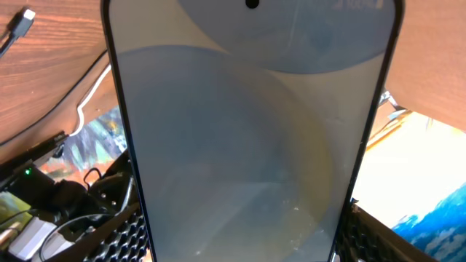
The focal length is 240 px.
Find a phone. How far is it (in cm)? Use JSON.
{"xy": [250, 76], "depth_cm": 6.5}
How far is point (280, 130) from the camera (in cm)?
7.1
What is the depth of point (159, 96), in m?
0.068
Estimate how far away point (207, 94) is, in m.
0.067
